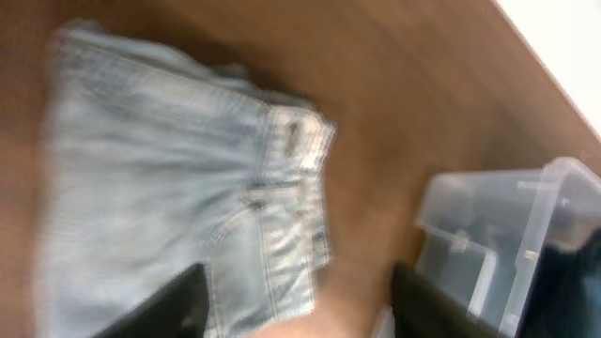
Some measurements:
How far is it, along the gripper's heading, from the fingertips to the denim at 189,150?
12.9 centimetres

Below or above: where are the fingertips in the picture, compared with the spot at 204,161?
below

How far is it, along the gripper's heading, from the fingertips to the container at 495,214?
16.7 centimetres

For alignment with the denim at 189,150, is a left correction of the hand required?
yes

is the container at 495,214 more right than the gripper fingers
yes

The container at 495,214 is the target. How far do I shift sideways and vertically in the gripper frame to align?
18.3 centimetres right and 9.1 centimetres down

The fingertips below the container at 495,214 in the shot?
yes

